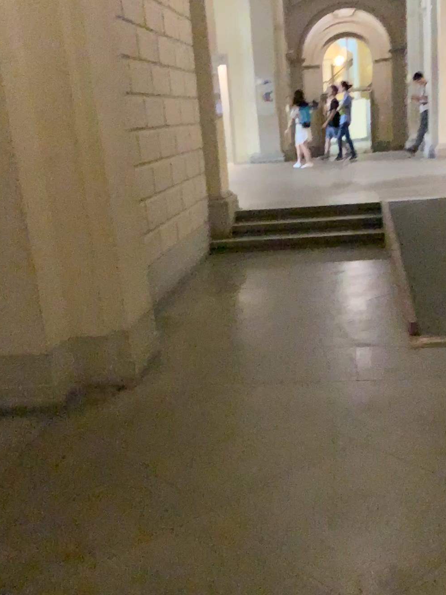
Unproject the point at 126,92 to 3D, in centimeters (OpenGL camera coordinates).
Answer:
(-60, 128, -452)

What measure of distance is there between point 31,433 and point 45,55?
6.44ft

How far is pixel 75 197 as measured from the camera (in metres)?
4.03

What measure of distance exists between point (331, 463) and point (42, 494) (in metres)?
1.26

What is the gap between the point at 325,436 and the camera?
133 inches

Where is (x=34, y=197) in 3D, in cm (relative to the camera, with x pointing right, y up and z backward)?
(-98, 52, -380)

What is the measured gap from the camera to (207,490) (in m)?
3.00

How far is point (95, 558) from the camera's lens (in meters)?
2.58

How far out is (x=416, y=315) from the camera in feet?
16.0

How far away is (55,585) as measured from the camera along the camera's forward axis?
2.45m

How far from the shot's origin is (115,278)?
422cm

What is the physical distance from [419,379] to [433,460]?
96cm

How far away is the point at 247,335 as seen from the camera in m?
4.97

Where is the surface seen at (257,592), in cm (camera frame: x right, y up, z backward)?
(11, -96, -232)

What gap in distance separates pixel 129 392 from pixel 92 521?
137cm

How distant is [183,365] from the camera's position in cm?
451
